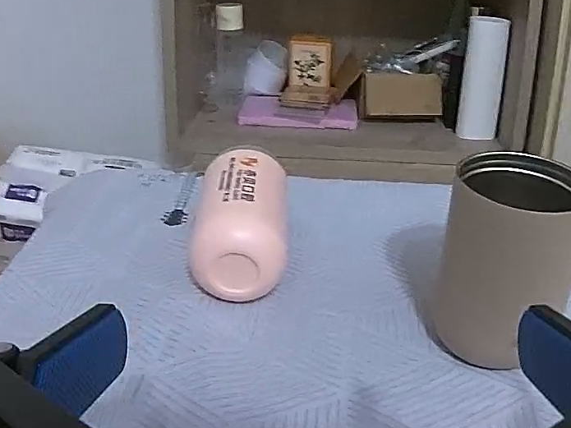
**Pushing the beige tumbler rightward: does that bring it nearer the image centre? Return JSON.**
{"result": "no"}

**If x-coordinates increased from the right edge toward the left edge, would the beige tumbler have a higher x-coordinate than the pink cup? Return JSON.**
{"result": "no"}

